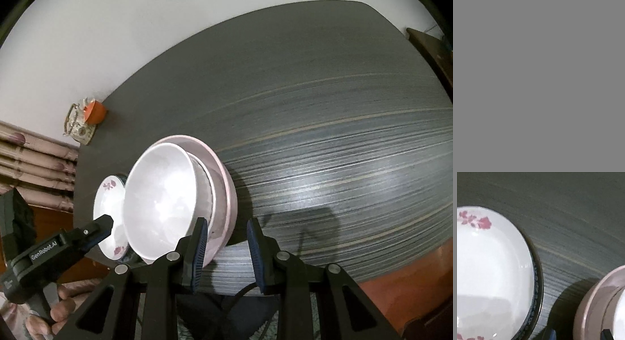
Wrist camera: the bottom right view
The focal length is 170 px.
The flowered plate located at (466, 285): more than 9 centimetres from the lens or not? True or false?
True.
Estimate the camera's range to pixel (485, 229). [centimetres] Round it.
I'd estimate 20 centimetres.
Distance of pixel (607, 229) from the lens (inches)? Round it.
The camera is 10 inches from pixel (607, 229).
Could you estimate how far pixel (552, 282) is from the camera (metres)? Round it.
0.22 metres.
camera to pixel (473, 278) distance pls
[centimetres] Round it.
Roughly 19 centimetres from the viewpoint.
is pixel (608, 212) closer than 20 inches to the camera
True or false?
True.
